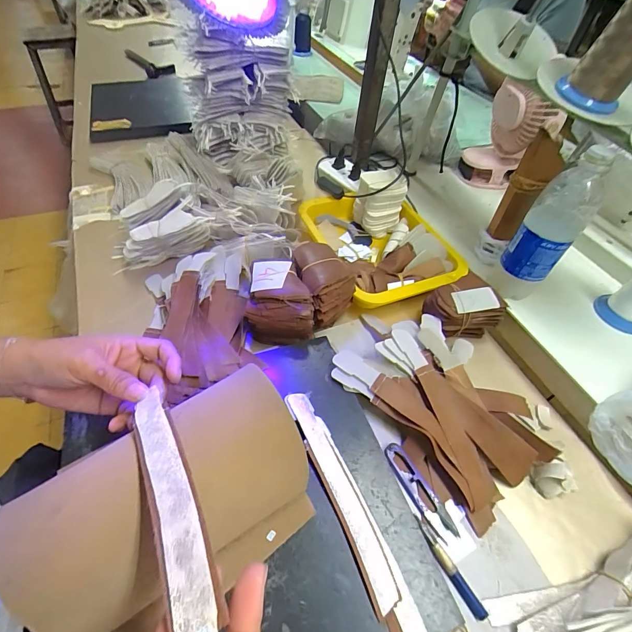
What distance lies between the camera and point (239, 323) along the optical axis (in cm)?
45.4

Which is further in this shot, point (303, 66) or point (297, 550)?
point (303, 66)

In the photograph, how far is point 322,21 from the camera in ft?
4.148

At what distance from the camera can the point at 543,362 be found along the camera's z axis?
18.22 inches

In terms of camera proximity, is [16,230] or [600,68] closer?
[600,68]

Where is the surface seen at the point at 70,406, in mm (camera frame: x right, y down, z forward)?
(-215, 80, 305)

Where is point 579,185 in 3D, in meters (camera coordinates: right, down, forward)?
(0.285, -0.141, 0.384)

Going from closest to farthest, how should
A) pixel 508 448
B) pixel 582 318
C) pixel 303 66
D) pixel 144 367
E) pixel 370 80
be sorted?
1. pixel 144 367
2. pixel 508 448
3. pixel 582 318
4. pixel 370 80
5. pixel 303 66

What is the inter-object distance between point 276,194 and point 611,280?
53.8 centimetres

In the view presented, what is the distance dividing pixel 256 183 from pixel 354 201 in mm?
175

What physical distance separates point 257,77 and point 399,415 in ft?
1.975

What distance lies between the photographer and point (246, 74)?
0.626 metres

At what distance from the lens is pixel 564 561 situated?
0.334 m

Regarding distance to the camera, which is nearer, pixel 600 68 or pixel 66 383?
pixel 66 383

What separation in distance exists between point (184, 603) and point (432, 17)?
1.373m

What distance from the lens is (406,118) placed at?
0.710 metres

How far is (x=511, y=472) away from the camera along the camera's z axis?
14.41 inches

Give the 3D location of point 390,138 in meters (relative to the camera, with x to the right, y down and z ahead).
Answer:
(0.152, -0.363, 0.719)

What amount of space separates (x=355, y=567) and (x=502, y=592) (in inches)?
5.43

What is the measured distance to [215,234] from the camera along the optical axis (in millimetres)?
552

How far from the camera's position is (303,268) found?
0.454 m

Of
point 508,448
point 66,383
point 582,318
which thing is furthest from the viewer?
point 582,318

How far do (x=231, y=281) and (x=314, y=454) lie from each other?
0.273 metres
